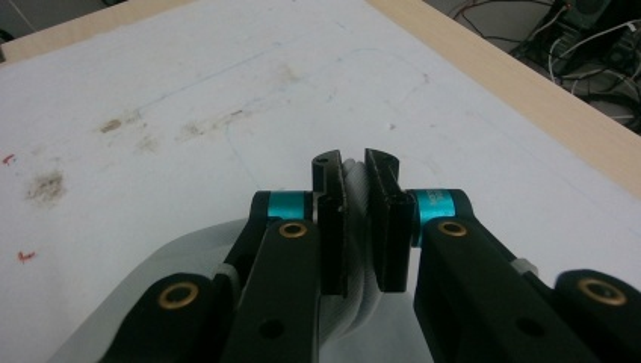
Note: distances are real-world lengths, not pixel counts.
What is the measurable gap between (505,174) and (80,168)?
1.036ft

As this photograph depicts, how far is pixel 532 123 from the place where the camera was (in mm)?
254

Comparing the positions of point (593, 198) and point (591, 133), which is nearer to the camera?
point (593, 198)

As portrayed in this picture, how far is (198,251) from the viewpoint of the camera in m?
0.206

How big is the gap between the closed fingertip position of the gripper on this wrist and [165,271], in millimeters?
142

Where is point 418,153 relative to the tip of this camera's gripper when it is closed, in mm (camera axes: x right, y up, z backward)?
(64, 30, -132)

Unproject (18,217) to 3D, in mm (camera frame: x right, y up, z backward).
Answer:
(-213, -25, -231)

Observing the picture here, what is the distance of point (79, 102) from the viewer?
0.291 metres

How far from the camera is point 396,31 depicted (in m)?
0.325

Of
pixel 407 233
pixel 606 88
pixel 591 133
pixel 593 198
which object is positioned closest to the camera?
pixel 407 233

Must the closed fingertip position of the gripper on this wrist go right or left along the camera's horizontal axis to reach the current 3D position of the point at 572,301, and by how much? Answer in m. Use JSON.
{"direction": "right", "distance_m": 0.035}

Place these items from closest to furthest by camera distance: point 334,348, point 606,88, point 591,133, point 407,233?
point 407,233, point 334,348, point 591,133, point 606,88

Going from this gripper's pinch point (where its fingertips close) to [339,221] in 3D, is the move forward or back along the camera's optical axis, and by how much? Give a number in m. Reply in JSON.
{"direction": "back", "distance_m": 0.024}

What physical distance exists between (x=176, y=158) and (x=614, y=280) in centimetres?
25.6

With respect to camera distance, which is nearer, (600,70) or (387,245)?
(387,245)

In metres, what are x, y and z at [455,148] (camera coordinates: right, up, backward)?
(0.102, 0.025, -0.244)

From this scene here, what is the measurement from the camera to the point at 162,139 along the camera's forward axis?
0.263 m

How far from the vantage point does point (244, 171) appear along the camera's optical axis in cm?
24.3

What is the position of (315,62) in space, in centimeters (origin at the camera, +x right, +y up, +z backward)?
(-0.4, 11.1, -30.5)

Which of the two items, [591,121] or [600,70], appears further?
[600,70]

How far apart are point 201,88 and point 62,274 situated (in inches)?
6.96

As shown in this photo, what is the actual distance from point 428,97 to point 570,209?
13.0cm

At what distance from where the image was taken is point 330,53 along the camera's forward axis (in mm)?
311

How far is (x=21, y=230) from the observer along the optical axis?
225 millimetres

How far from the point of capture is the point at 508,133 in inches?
9.83

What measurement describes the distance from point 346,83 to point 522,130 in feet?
0.475

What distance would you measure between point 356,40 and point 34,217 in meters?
0.302
